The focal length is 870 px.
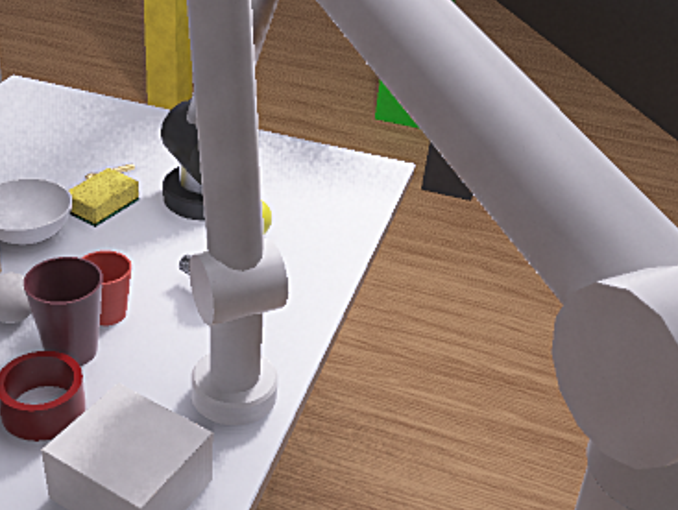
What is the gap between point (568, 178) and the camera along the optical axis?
1.321ft

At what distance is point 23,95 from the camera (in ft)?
5.21

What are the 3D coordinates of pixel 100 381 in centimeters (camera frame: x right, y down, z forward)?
(-28.4, 15.1, 101.1)

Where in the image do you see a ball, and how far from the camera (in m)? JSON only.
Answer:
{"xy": [8, 298], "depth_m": 1.038}

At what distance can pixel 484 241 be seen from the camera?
2.79m

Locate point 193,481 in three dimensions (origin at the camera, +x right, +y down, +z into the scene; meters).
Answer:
(-0.149, 0.230, 0.867)

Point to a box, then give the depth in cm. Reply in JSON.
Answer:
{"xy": [128, 466], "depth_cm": 82.1}

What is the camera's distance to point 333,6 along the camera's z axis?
54.0cm

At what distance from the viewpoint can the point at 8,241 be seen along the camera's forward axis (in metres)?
1.18

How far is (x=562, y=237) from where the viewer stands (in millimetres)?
393

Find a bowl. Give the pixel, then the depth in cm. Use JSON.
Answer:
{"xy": [23, 209], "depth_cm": 126.6}

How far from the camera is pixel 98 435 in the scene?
848mm

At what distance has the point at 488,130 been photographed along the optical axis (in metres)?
0.43
